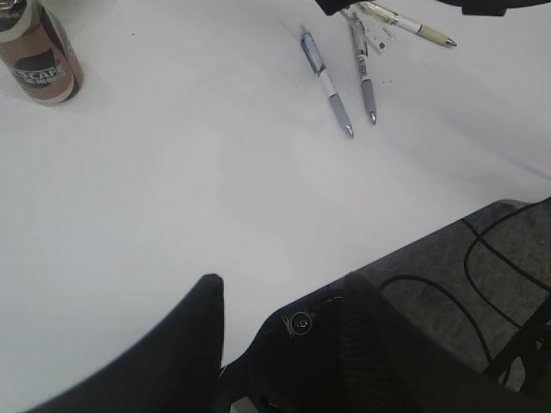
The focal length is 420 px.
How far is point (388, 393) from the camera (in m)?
0.08
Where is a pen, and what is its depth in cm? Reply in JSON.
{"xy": [306, 40], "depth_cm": 49.8}
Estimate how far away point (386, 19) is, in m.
0.54
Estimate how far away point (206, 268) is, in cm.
41.7
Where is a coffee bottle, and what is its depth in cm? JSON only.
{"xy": [37, 53], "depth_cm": 34.8}
